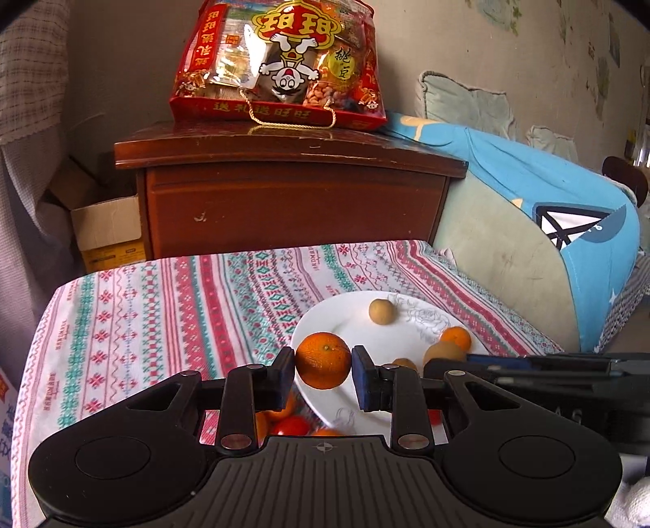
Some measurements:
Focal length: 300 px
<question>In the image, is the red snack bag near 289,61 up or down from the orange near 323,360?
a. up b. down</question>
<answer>a.</answer>
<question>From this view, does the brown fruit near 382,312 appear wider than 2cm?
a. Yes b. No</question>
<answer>a.</answer>
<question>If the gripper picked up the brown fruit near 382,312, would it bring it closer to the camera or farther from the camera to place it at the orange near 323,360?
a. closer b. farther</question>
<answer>a.</answer>
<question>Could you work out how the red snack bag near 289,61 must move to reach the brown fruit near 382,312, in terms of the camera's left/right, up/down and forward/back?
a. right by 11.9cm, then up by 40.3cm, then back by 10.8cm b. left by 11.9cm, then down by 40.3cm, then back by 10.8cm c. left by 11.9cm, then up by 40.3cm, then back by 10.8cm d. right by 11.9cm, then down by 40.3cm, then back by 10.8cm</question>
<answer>d.</answer>
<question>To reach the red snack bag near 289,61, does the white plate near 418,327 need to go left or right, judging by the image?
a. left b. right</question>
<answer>a.</answer>
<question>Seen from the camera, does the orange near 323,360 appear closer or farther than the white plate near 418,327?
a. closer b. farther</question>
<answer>a.</answer>
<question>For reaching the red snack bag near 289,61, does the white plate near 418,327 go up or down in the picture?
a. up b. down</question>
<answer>a.</answer>
